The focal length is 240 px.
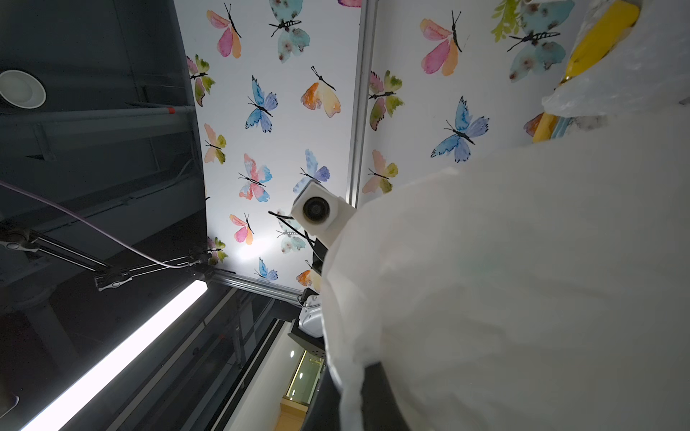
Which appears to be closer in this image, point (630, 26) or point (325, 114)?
point (630, 26)

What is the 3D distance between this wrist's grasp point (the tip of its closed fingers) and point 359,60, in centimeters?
58.4

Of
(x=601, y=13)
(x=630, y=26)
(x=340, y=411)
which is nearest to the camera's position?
(x=340, y=411)

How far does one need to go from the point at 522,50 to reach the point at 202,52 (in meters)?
0.81

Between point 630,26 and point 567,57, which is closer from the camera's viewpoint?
point 630,26

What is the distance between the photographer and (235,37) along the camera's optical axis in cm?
65.0

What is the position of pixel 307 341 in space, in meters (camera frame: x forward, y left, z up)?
(0.448, 0.073, -0.220)

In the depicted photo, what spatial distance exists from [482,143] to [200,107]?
0.83 meters

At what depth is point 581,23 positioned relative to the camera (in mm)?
453

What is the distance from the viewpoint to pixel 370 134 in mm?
647

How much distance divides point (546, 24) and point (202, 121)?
917 millimetres

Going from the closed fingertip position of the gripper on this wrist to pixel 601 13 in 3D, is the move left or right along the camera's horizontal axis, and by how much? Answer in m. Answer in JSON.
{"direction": "right", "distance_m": 0.389}

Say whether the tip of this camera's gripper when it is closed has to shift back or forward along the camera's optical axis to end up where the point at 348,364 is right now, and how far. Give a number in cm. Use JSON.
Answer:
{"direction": "back", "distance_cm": 2.0}

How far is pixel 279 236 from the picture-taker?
84.5 centimetres

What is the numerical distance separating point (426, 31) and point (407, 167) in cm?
28.5

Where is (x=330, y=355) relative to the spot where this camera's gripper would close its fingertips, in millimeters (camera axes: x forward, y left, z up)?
(-14, 6, 6)

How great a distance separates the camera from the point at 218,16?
0.64m

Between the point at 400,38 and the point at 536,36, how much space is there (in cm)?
26.8

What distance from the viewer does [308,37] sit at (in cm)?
59.7

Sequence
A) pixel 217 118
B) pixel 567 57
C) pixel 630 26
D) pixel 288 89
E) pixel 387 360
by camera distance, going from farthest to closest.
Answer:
pixel 217 118, pixel 288 89, pixel 567 57, pixel 630 26, pixel 387 360

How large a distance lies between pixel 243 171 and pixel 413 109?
1.839ft

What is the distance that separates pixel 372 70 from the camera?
0.59 meters

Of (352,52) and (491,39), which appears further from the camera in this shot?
(352,52)

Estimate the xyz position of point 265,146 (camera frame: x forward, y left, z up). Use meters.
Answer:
(0.750, 0.252, 0.196)

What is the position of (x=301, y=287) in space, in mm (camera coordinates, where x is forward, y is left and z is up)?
(885, 164, -250)

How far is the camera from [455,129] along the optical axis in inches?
23.09

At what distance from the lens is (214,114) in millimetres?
759
